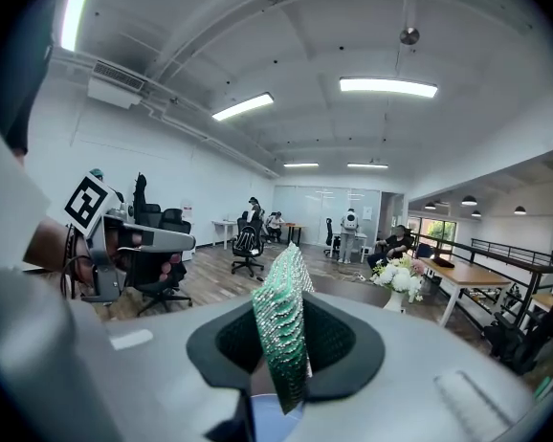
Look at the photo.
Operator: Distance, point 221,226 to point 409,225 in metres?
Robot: about 6.21 m
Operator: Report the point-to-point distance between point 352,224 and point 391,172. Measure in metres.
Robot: about 2.91 m
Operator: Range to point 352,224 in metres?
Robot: about 3.28 m
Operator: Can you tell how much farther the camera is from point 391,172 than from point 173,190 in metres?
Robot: about 1.19 m
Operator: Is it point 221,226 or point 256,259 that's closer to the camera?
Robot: point 256,259
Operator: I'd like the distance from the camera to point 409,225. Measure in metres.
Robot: about 3.86 m
